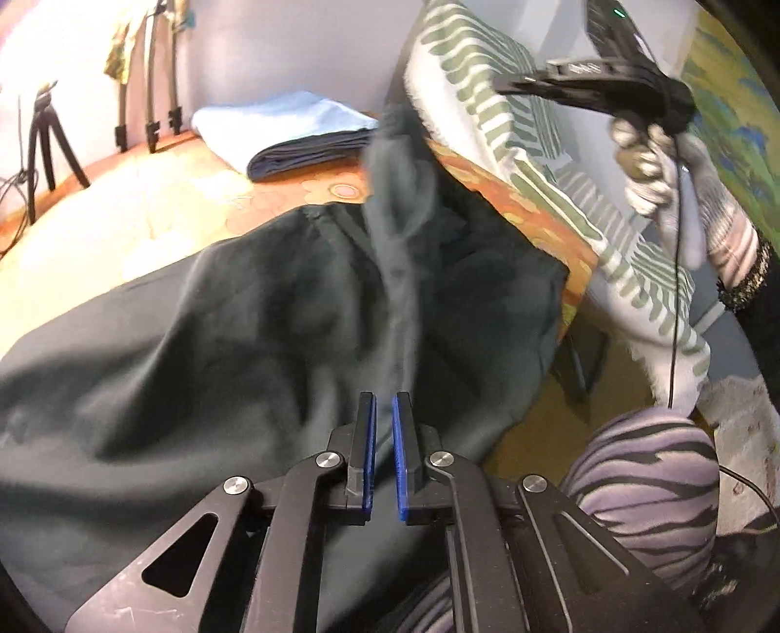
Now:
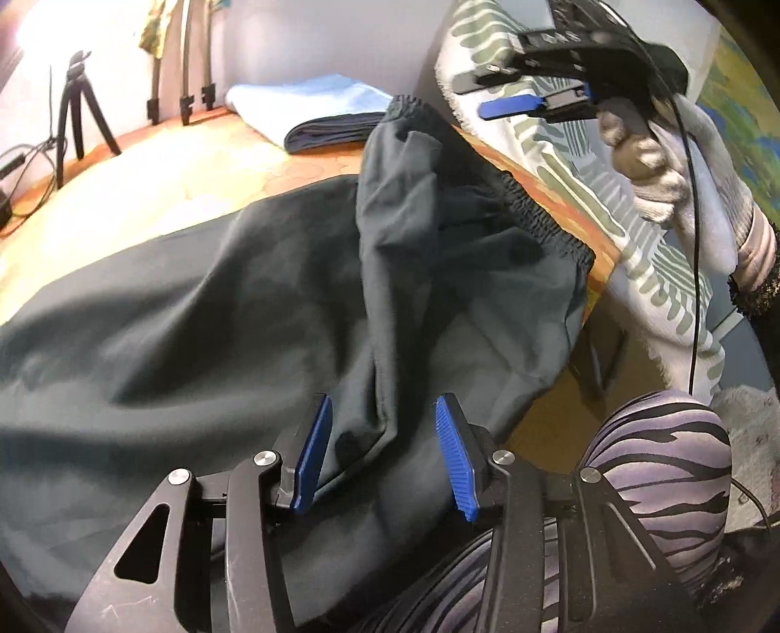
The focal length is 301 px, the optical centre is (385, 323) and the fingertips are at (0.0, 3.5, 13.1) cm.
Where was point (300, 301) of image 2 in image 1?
[258, 355]
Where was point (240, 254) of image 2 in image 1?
[196, 309]
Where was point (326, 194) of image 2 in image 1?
[285, 232]
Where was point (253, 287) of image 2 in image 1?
[210, 344]
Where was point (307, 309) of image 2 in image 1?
[266, 363]
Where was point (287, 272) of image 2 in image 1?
[245, 324]
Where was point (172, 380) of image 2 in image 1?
[146, 437]
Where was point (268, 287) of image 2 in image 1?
[226, 341]
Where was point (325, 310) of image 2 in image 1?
[284, 362]
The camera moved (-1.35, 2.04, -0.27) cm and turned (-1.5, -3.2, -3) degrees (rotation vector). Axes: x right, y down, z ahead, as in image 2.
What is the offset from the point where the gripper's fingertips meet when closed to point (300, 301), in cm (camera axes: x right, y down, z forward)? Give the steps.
Match in image 1: (258, 355)
Lens distortion: small
With the camera's turn undone = (258, 355) rotated by (1.5, 3.2, 3) degrees = (276, 340)
Disparity in y = 340 - 301 = 39 px
Pixels from centre = 340 - 323 = 17 px
Depth = (focal length * move down - pixels from centre * move ahead) / disparity = (301 * 2.04 - 17 * (-0.27)) / 39 = (614.04 - (-4.59)) / 39 = 618.63 / 39 = 15.9 cm
Right of the camera = (x - centre x) * depth / focal length = (300 - 385) * 15.9 / 301 = -4.5 cm
Down from the camera = (y - centre y) * depth / focal length = (301 - 323) * 15.9 / 301 = -1.2 cm
From the fingertips = (right, down, depth) - fingertips = (-4.5, -1.2, 15.9) - (0.0, 3.5, 13.1) = (-4.5, -4.7, 2.8) cm
Between the fingers? no
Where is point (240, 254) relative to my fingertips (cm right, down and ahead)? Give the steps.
Match in image 1: (196, 309)
Lens distortion: too large to triangulate
Depth: about 14.3 cm
Right of the camera: about -7.7 cm
Down from the camera: about -3.6 cm
From the fingertips = (right, down, depth) - fingertips = (-7.7, -3.6, 14.3) - (0.0, 3.5, 13.1) = (-7.7, -7.1, 1.2) cm
Between the fingers? no
